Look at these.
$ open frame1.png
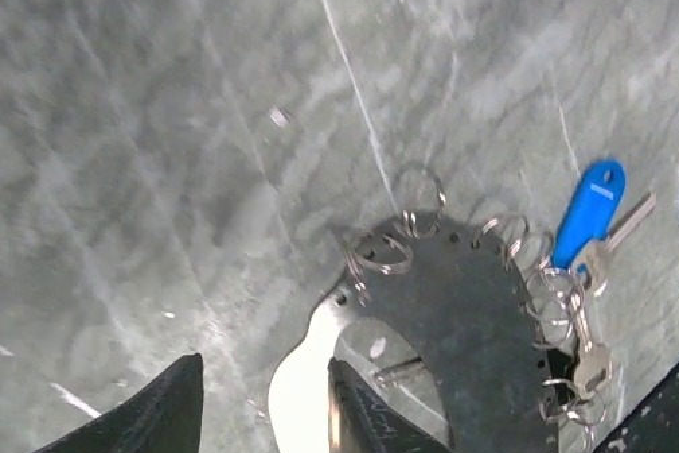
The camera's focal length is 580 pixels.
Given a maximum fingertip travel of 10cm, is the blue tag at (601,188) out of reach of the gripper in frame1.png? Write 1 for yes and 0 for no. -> 1
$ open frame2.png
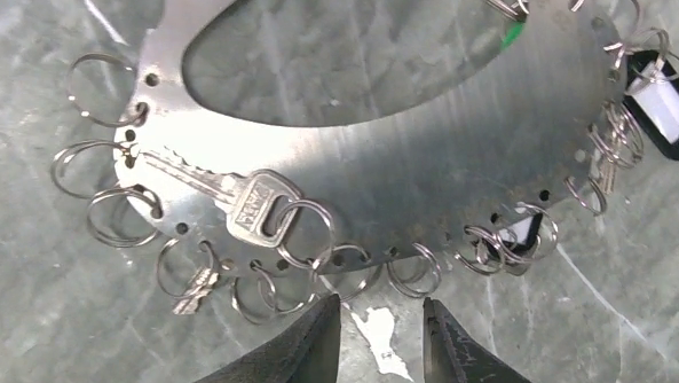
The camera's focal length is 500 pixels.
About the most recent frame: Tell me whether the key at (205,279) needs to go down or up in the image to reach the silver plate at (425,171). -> up
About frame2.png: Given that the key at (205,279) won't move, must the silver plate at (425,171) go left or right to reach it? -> left
